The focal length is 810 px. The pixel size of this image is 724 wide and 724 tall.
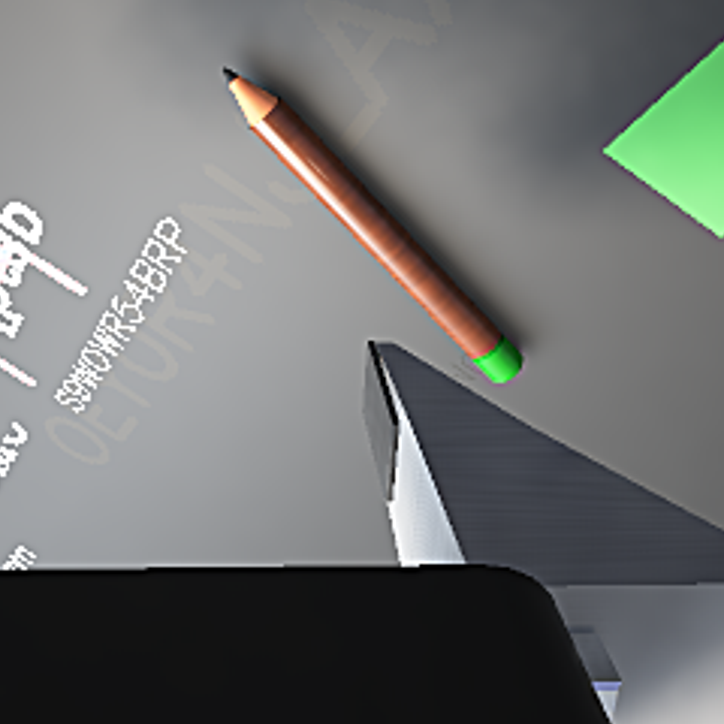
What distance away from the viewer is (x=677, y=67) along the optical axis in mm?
136

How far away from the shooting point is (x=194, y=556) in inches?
11.24

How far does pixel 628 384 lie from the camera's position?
0.185 metres

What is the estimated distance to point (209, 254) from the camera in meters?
0.187

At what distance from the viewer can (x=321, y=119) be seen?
0.512 ft

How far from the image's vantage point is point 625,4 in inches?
5.14

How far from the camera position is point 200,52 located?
0.498ft

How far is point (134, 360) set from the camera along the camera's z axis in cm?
22.1
